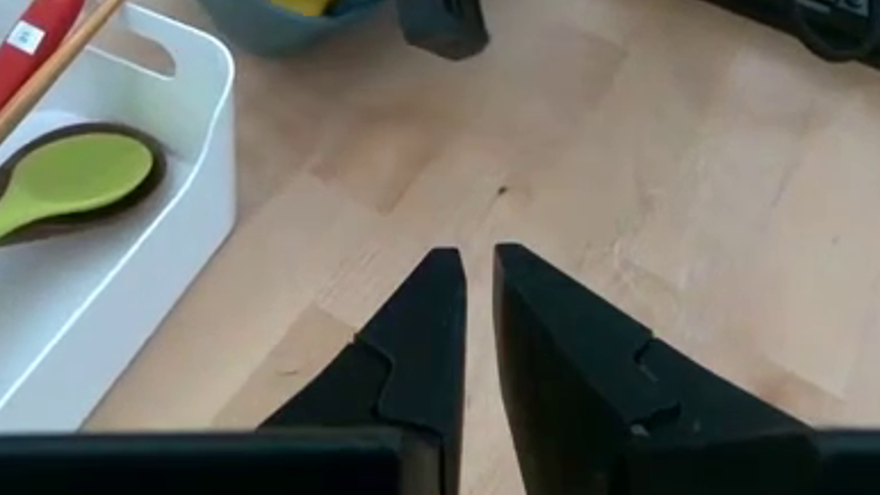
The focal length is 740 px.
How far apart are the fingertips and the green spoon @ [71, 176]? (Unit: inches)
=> That's about 8.9 in.
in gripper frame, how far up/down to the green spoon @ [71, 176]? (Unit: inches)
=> The gripper should go 2.2 in down.
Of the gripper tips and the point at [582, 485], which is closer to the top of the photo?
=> The gripper tips are nearer the top of the photo than the point at [582, 485].
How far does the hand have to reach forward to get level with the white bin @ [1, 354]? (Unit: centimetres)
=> Looks like 12.6 cm.
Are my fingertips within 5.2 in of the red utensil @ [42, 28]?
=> no
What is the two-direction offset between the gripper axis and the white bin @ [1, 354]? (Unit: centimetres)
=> Move the gripper 15.5 cm to the left and 10.7 cm down.
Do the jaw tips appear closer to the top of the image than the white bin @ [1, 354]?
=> Yes.
